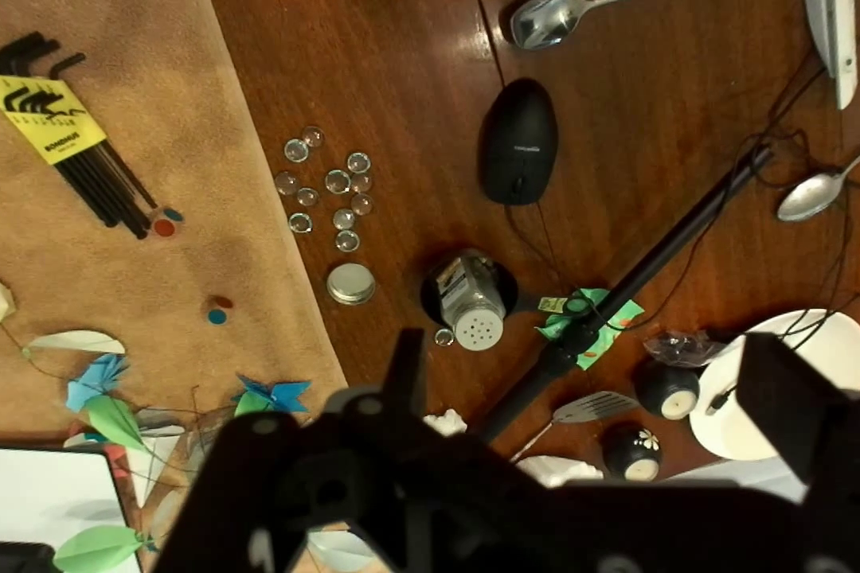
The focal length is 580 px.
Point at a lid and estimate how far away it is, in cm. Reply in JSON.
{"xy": [350, 284], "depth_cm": 55.0}
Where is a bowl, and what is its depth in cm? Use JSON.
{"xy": [431, 298], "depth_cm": 54.3}
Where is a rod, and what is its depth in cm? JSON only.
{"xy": [633, 279], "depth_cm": 55.9}
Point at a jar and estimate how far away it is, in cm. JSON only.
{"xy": [467, 291], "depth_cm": 48.8}
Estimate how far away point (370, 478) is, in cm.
11.5
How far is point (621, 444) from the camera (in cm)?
69.5
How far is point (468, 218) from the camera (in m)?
0.543
